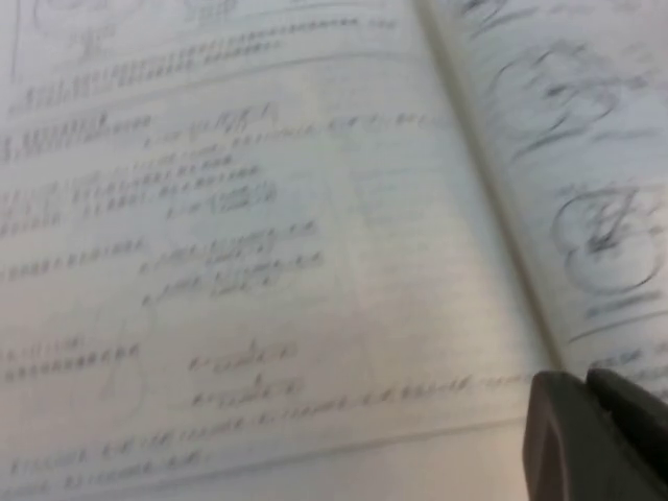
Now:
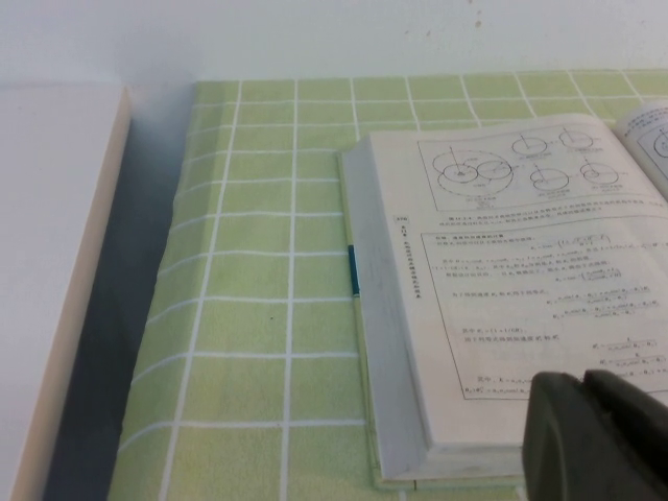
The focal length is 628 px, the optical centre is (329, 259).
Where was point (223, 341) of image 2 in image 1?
out of view
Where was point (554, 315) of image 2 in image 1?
[146, 300]
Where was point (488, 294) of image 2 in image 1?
[48, 266]
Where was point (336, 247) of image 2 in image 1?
out of view
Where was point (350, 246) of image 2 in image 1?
out of view
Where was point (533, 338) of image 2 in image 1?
[98, 358]
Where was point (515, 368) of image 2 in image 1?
[46, 435]
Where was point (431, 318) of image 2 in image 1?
out of view
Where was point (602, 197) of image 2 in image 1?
[289, 16]
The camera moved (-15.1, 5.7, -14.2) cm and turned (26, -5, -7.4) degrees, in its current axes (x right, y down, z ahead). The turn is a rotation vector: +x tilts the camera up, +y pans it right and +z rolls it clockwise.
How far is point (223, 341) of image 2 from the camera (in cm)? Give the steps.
Match in image 1: out of view, so can't triangulate
Depth by eye ≈ 32.0 cm
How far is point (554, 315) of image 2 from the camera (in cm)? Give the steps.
Match in image 1: (146, 300)
Lens distortion: small
Without the rotation = (146, 300) rotated by (-26, 5, 7.4) degrees = (160, 587)
Parallax in x = 160 − 554 = -394 px
Pixels from centre = 160 − 329 = -169 px
Depth = (focal length × move right − pixels from centre × move ahead) ÷ parallax = (628 × (-15.1) − (-169) × (-14.2)) ÷ (-394) = (-9482.8 − 2399.8) ÷ (-394) = -11882.6 ÷ (-394) = 30.2 cm
